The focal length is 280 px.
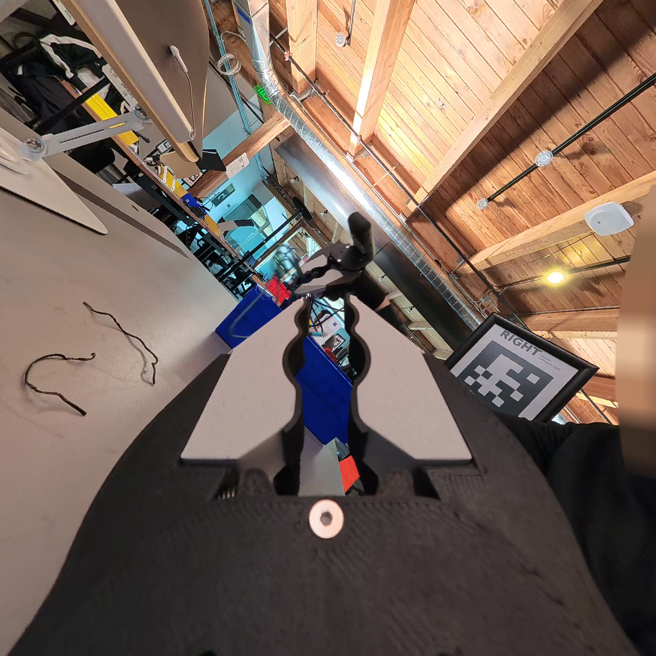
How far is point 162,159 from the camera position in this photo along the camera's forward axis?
7.599 feet

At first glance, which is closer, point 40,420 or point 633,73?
point 40,420

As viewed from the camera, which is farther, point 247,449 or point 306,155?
point 306,155

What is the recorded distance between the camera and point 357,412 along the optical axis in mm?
73

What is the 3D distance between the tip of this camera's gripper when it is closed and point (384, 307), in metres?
0.432

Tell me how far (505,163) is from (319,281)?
134.84 inches

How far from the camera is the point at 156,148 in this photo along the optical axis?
3.155 m

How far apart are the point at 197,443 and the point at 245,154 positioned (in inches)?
205.91

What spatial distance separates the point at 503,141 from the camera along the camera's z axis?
2726mm

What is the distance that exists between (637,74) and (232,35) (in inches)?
203.99

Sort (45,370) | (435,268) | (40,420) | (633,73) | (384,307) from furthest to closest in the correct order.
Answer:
(435,268), (633,73), (384,307), (45,370), (40,420)

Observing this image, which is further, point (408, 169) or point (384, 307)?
point (408, 169)

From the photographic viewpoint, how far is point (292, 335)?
4.05 inches

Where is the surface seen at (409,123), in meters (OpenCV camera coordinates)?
(1.032, -2.576, 3.473)

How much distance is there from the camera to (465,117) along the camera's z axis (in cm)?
285.2

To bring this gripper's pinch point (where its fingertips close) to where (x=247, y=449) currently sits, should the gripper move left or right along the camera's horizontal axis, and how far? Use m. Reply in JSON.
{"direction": "left", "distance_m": 0.019}

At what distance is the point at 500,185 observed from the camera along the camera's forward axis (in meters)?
3.087

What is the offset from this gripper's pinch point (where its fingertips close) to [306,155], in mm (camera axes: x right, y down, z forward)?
(-364, -2877, 4458)

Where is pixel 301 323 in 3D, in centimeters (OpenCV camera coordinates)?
(-1.1, -0.2, 11.6)

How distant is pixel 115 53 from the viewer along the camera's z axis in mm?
253

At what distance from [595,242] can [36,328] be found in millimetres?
3887

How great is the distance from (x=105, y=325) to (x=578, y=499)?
0.509 metres

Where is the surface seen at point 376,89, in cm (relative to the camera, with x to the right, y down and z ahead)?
(54.8, -272.8, 314.2)

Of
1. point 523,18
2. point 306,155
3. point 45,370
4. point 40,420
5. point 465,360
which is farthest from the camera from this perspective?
point 306,155

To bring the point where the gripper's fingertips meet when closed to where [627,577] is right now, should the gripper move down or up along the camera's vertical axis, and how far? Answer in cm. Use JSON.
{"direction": "down", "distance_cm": 23.9}

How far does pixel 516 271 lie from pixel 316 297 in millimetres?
4319

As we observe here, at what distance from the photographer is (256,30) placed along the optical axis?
321.7 cm
